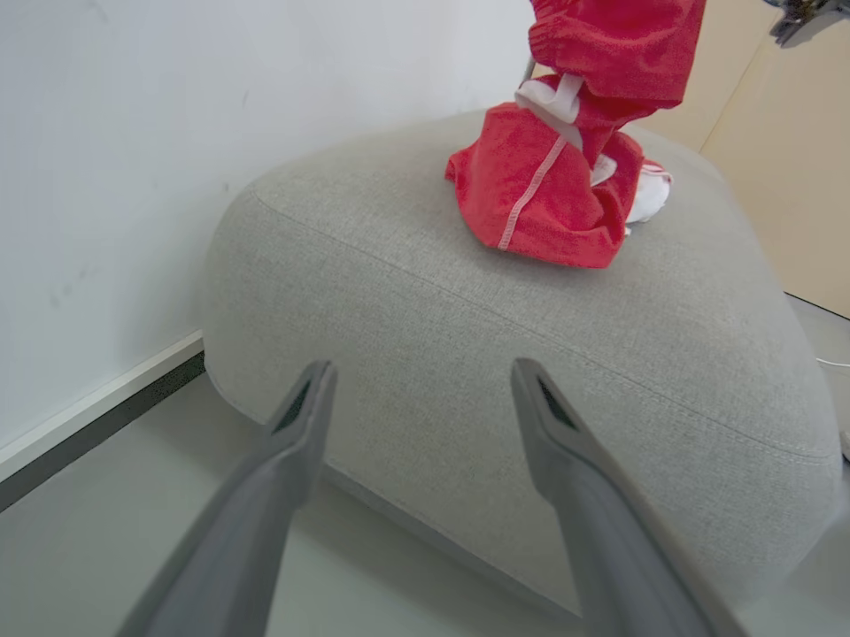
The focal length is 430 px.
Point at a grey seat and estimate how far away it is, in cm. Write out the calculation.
Position in the image: (355, 280)
Edges: (204, 329), (827, 392)
Size in the image = √((827 - 204)² + (392 - 329)²) = 626 px
Actual size ≈ 53.0 cm
Distance from the camera = focal length · actual size / size in the image = 430 · 53.0 / 626 = 36.4 cm
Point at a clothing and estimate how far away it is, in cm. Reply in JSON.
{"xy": [544, 175], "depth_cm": 30.2}
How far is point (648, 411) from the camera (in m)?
0.284
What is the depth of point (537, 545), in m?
0.344
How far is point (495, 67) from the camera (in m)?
1.105
